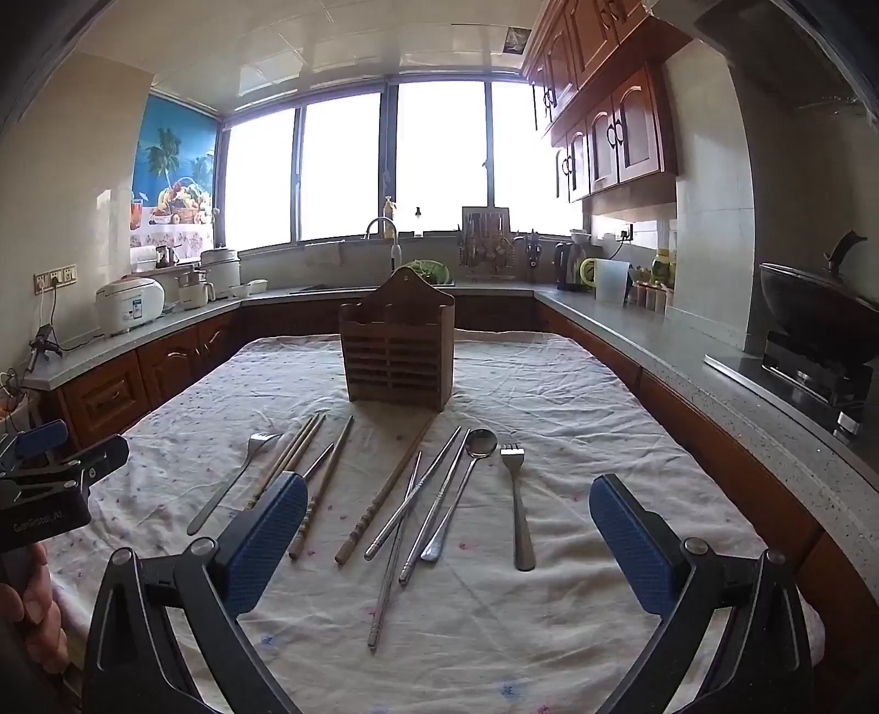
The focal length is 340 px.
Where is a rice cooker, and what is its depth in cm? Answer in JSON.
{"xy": [221, 263], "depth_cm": 156.5}
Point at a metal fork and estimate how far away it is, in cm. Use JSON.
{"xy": [511, 452], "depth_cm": 32.8}
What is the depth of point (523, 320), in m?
1.452
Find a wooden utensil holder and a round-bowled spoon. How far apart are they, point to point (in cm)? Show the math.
Wooden utensil holder: pixel (398, 335), depth ≈ 43.1 cm
Round-bowled spoon: pixel (480, 445), depth ≈ 35.3 cm
Gap in the image plane ≈ 15.9 cm
Depth gap = 43.1 - 35.3 = 7.8 cm
Total distance = √(gap in the image plane² + depth gap²) = √(15.9² + 7.8²) = 17.7 cm
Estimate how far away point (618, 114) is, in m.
0.858
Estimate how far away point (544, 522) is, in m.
0.250
